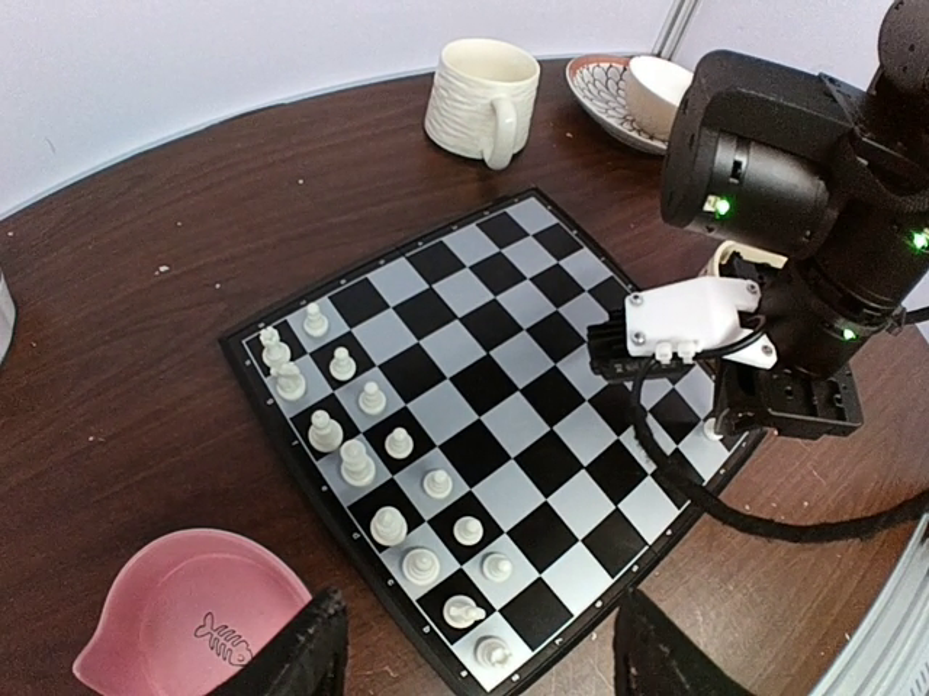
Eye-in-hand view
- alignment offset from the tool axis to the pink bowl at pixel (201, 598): 16 centimetres left, then 12 centimetres down
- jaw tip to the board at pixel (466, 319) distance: 25 centimetres
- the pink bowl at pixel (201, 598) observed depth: 22 centimetres
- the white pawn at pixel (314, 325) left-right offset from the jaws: 11 centimetres left
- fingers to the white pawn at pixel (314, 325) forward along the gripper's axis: 21 centimetres
